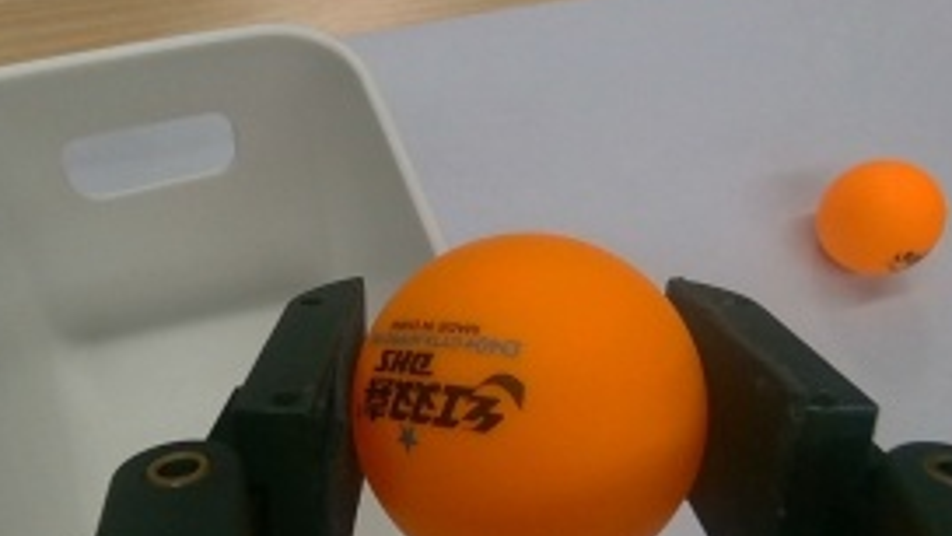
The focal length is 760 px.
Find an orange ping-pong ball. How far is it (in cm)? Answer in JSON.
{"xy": [530, 404], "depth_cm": 8.0}
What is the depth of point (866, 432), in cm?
7.4
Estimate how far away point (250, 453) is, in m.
0.077
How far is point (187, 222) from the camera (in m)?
0.207
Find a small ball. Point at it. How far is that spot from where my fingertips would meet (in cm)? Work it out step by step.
Where the fingertips would meet: at (505, 346), depth ≈ 11.2 cm
Small ball: at (880, 215), depth ≈ 25.6 cm
Ahead = object depth - fingertip depth = 25.6 - 11.2 = 14.4 cm
Right of the fingertips ≈ 14.0 cm
Down from the fingertips ≈ -4.2 cm
Straight-line distance = √(ahead² + right² + down²) = √(14.4² + 14.0² + (-4.2)²) = 20.5 cm
